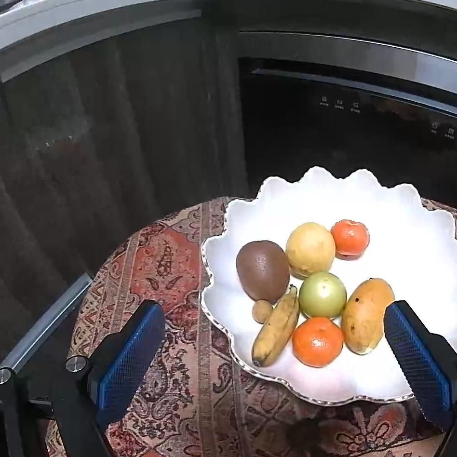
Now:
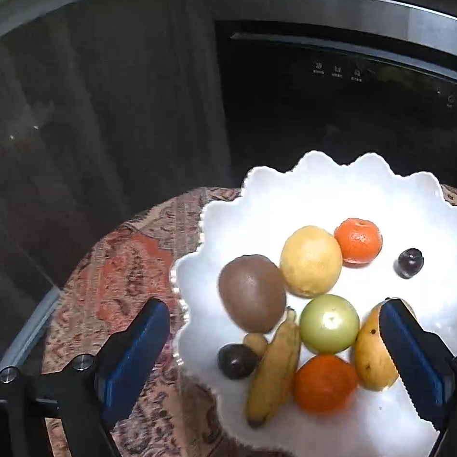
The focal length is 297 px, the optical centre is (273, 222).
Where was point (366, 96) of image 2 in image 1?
[364, 125]
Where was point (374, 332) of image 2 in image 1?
[358, 301]
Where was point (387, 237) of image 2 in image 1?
[373, 235]
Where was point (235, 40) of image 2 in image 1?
[256, 74]
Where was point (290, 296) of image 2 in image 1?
[292, 275]
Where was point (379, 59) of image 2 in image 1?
[375, 92]
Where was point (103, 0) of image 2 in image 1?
[149, 33]
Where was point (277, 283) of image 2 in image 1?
[282, 263]
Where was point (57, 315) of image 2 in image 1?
[92, 290]
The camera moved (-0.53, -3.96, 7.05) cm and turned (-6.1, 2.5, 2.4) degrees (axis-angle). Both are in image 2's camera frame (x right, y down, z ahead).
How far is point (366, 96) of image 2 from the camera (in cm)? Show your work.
Match in image 1: (364, 125)
Lens distortion: too large to triangulate
Depth: about 37.9 cm
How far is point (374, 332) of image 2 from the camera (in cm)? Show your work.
Match in image 1: (358, 301)
Lens distortion: too large to triangulate
Depth: about 20.0 cm
